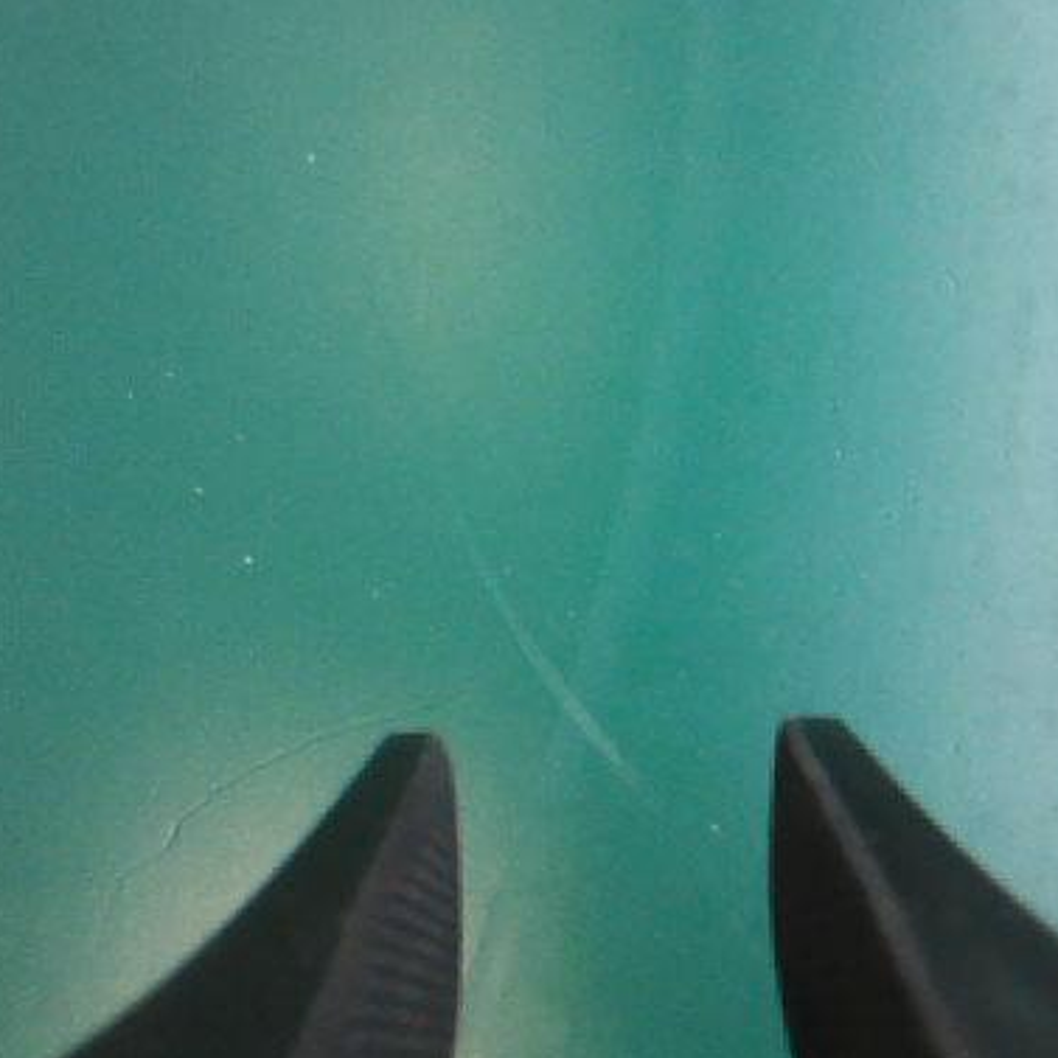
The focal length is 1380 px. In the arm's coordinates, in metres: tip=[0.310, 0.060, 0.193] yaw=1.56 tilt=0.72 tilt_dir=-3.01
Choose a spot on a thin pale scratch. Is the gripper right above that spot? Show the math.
Thin pale scratch: pixel (548, 669)
Spot straight below the gripper: (707, 896)
Offset right in the picture ≈ -0.027 m
Offset up in the picture ≈ 0.042 m
Picture right, in the arm's axes = (cos(yaw), sin(yaw)) = (cos(1.56), sin(1.56)) = (0.011, 1.000)
Picture up, in the arm's axes = (-sin(yaw), cos(yaw)) = (-1.000, 0.011)
Move = offset right × picture right + offset up × picture up = -0.027 × (0.011, 1.000) + 0.042 × (-1.000, 0.011) = (-0.042, -0.027) m
Goal = tip + move = (0.310, 0.060) + (-0.042, -0.027) = (0.268, 0.033) m
Distance to move = √((-0.042)² + (-0.027)²) = 0.050 m
Lined up (within 0.02 m)? 0.050 ≥ 0.02, so no
